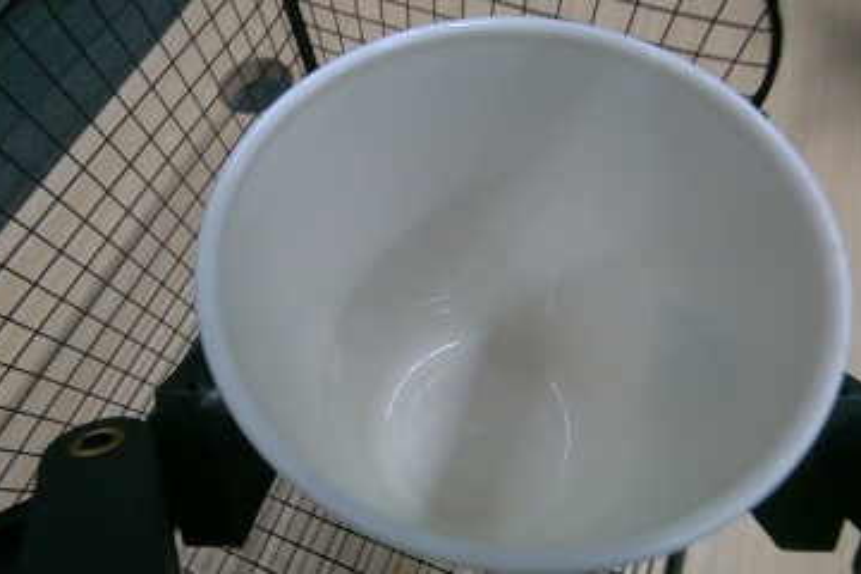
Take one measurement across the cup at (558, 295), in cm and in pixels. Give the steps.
Physical span ≈ 7.5 cm
Opposite edges: (197, 295), (850, 295)
Apparent span = 850 - 197 = 653 px
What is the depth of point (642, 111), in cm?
7.8
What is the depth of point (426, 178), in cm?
9.2
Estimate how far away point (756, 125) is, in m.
0.069
